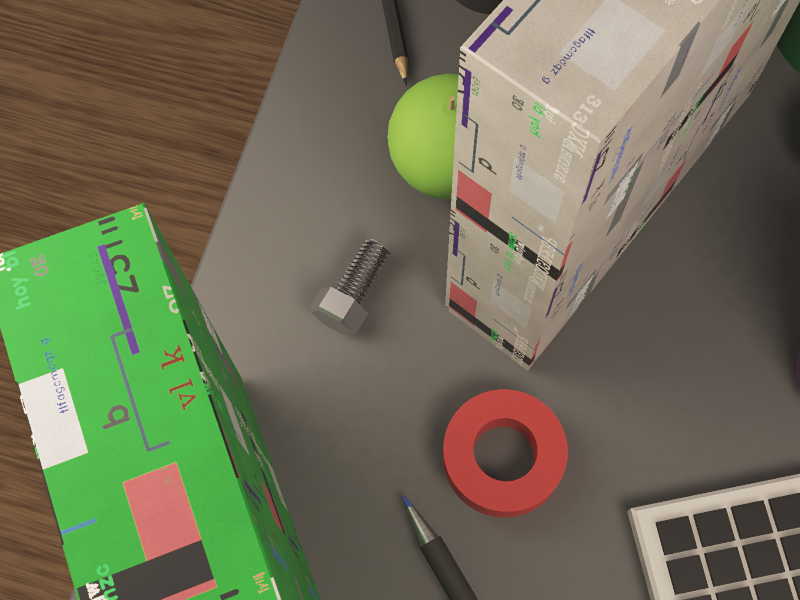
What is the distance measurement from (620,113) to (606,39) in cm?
2.7

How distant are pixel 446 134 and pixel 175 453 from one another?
10.81 inches

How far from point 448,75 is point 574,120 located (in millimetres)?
251

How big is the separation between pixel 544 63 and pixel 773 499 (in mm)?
293

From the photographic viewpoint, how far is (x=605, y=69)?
14.28 inches

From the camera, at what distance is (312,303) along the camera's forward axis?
1.964ft

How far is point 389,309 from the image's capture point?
0.611 metres

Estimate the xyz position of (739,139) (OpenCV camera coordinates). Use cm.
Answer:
(19.1, -9.0, 64.1)

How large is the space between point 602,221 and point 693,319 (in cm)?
15.7

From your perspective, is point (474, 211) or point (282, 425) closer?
point (474, 211)

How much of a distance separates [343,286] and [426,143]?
86 millimetres

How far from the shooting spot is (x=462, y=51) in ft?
1.209

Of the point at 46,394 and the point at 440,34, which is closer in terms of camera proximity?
the point at 46,394

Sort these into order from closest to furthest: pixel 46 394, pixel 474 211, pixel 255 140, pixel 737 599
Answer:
pixel 46 394, pixel 474 211, pixel 737 599, pixel 255 140

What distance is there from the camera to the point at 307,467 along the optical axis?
0.583 metres

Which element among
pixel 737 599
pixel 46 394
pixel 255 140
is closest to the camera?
pixel 46 394

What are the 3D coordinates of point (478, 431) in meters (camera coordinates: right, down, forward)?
(0.039, 0.066, 0.569)

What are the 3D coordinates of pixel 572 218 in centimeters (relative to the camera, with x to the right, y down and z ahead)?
(6.2, -3.0, 41.2)

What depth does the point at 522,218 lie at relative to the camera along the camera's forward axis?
443mm

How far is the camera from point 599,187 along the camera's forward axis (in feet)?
1.344

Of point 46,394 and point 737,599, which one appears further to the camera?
point 737,599

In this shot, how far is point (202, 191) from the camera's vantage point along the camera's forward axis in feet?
4.638

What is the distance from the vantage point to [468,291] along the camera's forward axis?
0.560 metres
